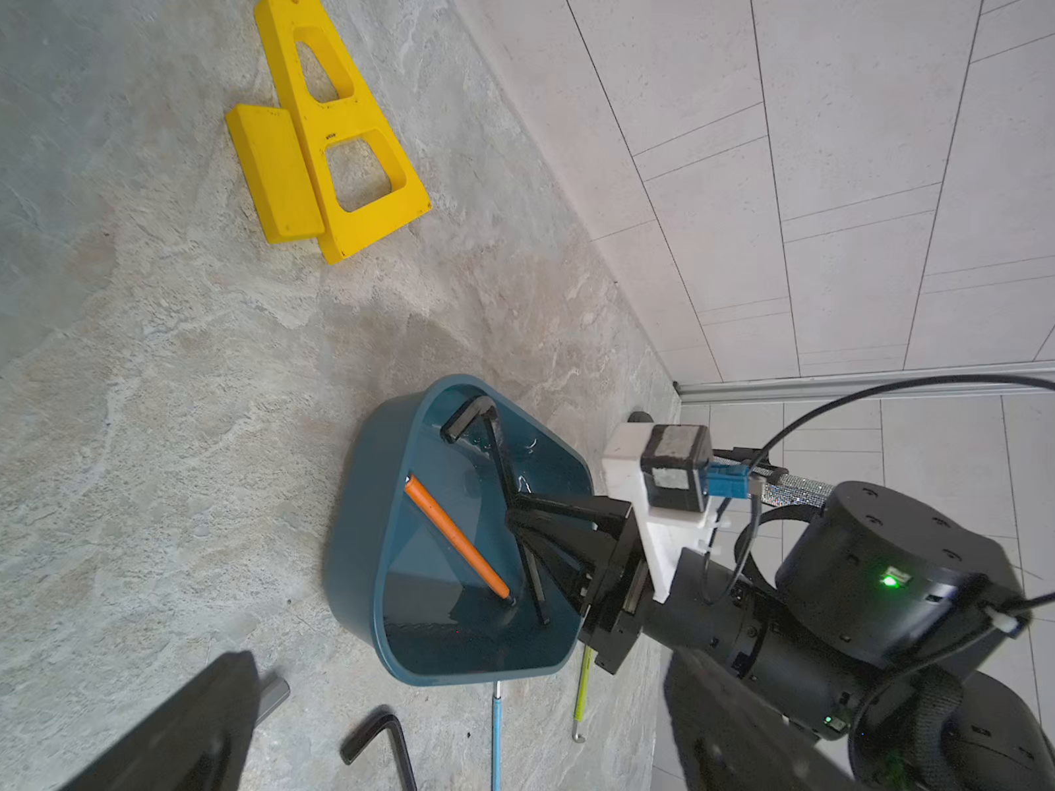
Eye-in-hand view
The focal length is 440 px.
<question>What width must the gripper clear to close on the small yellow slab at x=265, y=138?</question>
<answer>It measures about 0.031 metres.</answer>
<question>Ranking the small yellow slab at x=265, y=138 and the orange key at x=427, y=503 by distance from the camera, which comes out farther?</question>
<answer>The more distant is the orange key.</answer>
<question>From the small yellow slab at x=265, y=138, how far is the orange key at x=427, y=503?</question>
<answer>The distance is about 0.220 metres.</answer>
